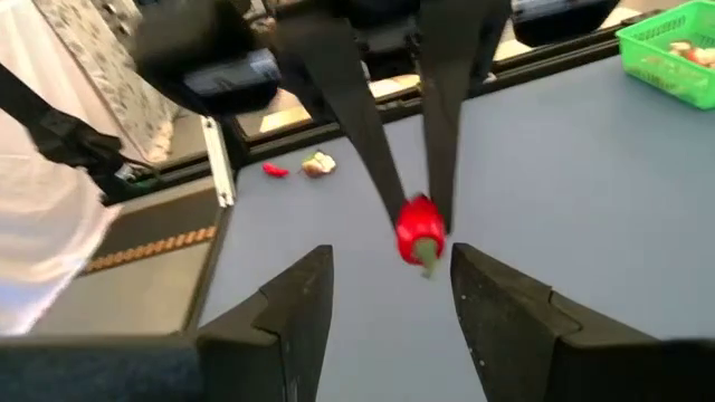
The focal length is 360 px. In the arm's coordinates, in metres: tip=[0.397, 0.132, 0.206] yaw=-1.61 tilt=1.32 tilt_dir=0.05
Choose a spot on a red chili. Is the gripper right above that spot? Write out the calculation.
Red chili: pixel (420, 222)
Going straight down, the gripper lands: below the image
Offset right in the image ≈ 0.011 m
Offset up in the image ≈ 0.008 m
Image right, in the arm's axes = (cos(yaw), sin(yaw)) = (cos(-1.61), sin(-1.61)) = (-0.039, -0.999)
Image up, in the arm's axes = (-sin(yaw), cos(yaw)) = (0.999, -0.039)
Move = offset right × image right + offset up × image up = 0.011 × (-0.039, -0.999) + 0.008 × (0.999, -0.039) = (0.008, -0.011) m
Target = tip + move = (0.397, 0.132) + (0.008, -0.011) = (0.405, 0.121) m
Length of the move = √(0.008² + (-0.011)²) = 0.014 m
Lined up (within 0.02 m)? 0.014 < 0.02, so yes
